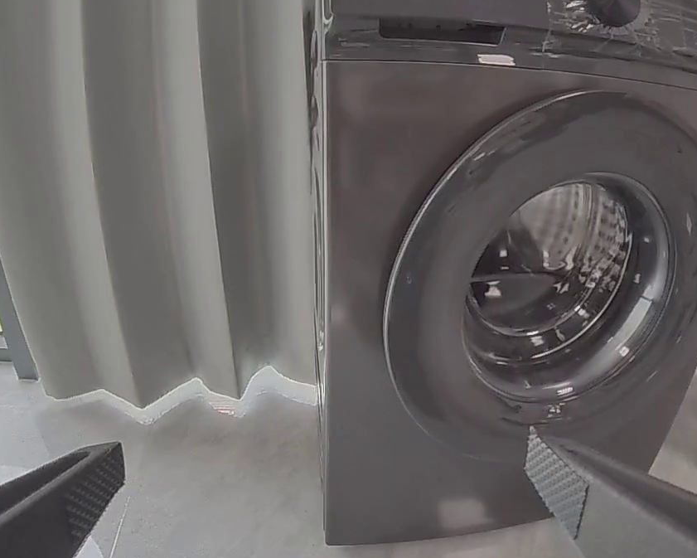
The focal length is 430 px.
What's the distance to the spot at (560, 399) from the camera position (cm)?
=> The camera sees the spot at (560, 399) at a depth of 56 centimeters.
Depth reading at the spot at (345, 433) (cm)?
=> Along the camera's viewing axis, the spot at (345, 433) is 54 centimeters out.
Guess how far the spot at (605, 310) is from the lens. Measure in cm.
=> The image puts the spot at (605, 310) at a depth of 61 centimeters.
